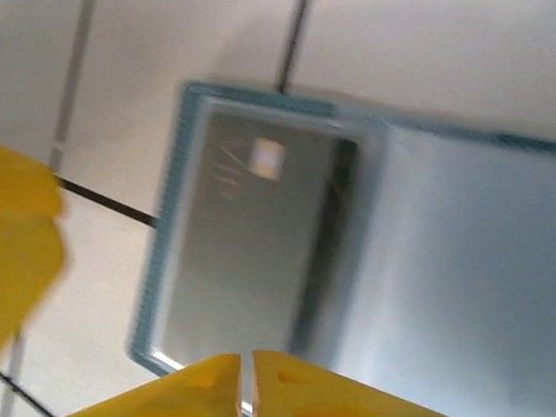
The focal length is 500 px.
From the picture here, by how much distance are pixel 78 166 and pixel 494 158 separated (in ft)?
0.512

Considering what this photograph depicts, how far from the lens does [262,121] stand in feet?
0.510

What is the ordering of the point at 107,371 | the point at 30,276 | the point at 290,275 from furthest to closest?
1. the point at 107,371
2. the point at 290,275
3. the point at 30,276

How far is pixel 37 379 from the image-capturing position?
0.706 ft

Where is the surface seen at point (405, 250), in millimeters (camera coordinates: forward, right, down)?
(134, 33, 11)

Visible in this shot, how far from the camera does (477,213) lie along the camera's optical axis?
126 mm

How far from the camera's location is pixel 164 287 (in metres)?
0.176

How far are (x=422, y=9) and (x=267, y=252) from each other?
0.081 m

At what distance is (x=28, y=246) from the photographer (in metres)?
0.102

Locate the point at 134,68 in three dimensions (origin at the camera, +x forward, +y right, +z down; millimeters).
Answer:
(187, -56, -54)

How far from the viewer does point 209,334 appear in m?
0.163

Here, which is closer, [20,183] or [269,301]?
[20,183]

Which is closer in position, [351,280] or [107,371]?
[351,280]

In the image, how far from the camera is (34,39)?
215 millimetres

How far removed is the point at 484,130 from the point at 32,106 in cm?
18.7

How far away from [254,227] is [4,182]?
0.071 metres

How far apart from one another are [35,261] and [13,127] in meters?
0.146

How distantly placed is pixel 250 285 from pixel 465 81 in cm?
8.4

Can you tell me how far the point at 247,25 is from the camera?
0.537 feet

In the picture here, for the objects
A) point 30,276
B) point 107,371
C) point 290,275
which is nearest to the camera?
point 30,276

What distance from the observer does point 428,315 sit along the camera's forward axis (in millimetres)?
131

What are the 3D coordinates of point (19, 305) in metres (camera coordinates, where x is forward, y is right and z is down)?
(0.102, -0.055, 0.021)
